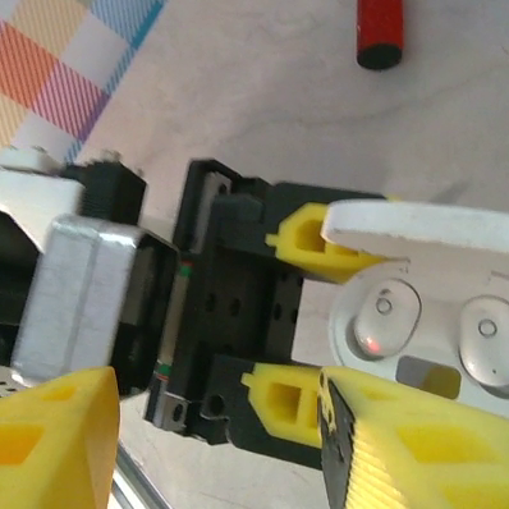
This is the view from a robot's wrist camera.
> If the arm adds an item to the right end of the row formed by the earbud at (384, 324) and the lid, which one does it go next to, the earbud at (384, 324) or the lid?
the lid
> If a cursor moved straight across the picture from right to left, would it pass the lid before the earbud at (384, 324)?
yes
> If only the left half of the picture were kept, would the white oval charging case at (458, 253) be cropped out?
yes
